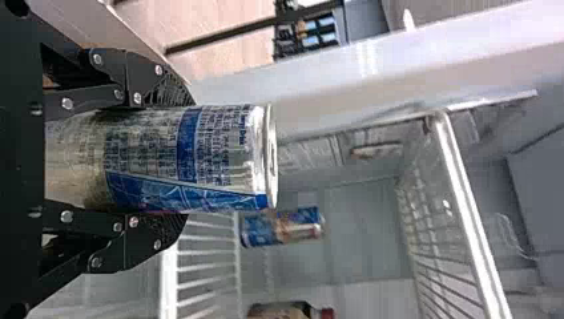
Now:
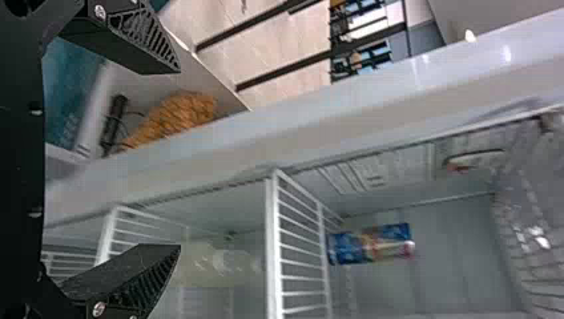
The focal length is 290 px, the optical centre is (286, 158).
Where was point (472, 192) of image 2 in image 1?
[380, 175]
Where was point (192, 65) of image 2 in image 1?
[109, 22]
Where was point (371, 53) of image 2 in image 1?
[317, 23]
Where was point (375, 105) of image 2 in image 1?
[270, 101]
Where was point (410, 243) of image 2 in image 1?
[316, 227]
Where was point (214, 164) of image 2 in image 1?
hidden
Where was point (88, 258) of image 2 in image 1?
out of view
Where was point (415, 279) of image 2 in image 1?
[327, 254]
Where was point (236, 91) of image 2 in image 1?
[164, 53]
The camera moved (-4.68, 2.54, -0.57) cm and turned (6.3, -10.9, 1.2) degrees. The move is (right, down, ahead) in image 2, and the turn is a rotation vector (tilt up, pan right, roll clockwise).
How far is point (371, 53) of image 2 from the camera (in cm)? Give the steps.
In image 1: (317, 23)
Lens distortion: small
With the camera's turn undone = (317, 23) rotated by (-6.3, 10.9, -1.2) degrees = (369, 55)
Shift in x = 369 - 371 = -2 px, too small to triangulate
Depth ≈ 540.8 cm
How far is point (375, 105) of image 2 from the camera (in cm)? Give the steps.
In image 1: (270, 101)
Lens distortion: small
With the camera's turn undone = (270, 101) rotated by (-6.3, 10.9, -1.2) degrees = (324, 133)
Shift in x = 324 - 375 = -51 px
Pixels from centre = 324 - 286 = 38 px
Depth = (focal length × move right - pixels from centre × move ahead) / shift = (290 × (-4.68) - 38 × (-0.57)) / (-51) = (-1357.2 - (-21.66)) / (-51) = -1335.54 / (-51) = 26.2 cm
